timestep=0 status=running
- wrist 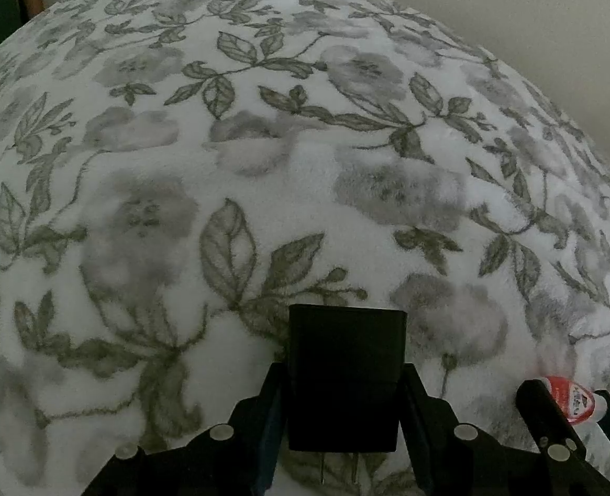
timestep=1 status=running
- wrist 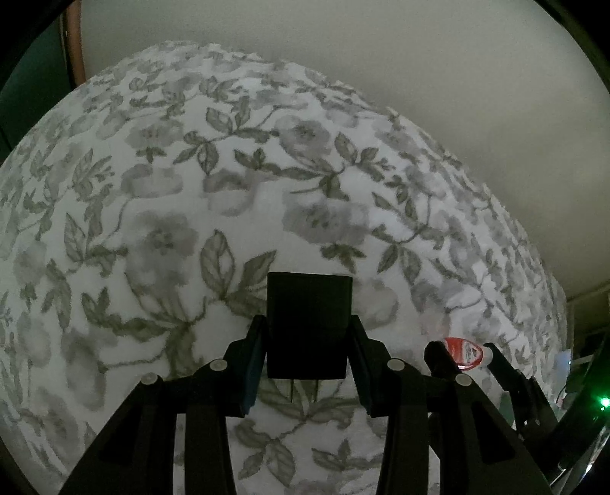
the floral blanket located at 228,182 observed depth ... 18.3 centimetres
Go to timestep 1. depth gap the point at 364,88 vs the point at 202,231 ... 15.5 centimetres
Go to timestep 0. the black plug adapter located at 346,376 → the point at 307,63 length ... 20.4 centimetres
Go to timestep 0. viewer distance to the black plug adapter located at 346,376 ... 10.1 centimetres
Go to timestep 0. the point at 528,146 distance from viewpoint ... 21.0 centimetres
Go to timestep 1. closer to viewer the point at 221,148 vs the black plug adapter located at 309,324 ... the black plug adapter located at 309,324
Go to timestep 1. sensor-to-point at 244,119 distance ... 21.8 centimetres
